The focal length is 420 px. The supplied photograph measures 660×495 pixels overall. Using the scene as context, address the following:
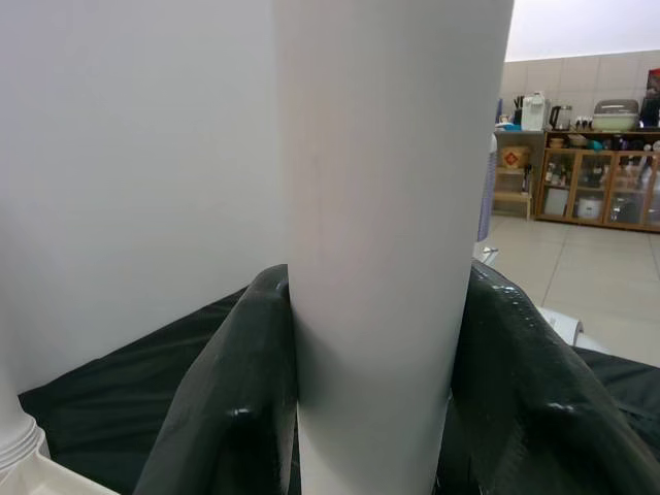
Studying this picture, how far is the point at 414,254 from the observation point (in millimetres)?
63

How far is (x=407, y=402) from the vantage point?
2.90 inches

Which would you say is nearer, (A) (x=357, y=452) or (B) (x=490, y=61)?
(B) (x=490, y=61)

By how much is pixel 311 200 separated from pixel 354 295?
1.6 centimetres

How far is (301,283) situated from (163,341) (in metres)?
0.563

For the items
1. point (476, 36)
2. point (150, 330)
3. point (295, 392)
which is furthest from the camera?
point (150, 330)

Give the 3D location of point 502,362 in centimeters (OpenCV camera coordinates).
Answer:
(2.5, 1.7, 6.3)

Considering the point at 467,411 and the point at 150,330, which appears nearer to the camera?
the point at 467,411

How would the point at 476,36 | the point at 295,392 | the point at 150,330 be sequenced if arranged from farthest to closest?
the point at 150,330 > the point at 295,392 > the point at 476,36

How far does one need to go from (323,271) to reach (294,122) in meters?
0.023

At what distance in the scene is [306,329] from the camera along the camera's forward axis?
7.2cm

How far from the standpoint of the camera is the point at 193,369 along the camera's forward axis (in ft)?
0.203

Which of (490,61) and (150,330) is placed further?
(150,330)

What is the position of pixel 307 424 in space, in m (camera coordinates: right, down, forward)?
(-0.005, 0.035, 0.082)

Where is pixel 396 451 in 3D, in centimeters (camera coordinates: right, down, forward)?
(1.2, 3.8, 7.8)

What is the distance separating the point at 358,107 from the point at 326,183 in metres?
0.011

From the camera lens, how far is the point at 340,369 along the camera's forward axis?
0.071 m

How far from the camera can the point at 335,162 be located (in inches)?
2.37

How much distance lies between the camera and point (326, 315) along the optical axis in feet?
0.224

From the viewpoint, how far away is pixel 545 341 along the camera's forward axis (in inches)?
2.42

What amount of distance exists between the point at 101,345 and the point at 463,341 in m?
0.526

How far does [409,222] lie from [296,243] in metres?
0.019

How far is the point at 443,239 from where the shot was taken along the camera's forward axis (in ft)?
0.207
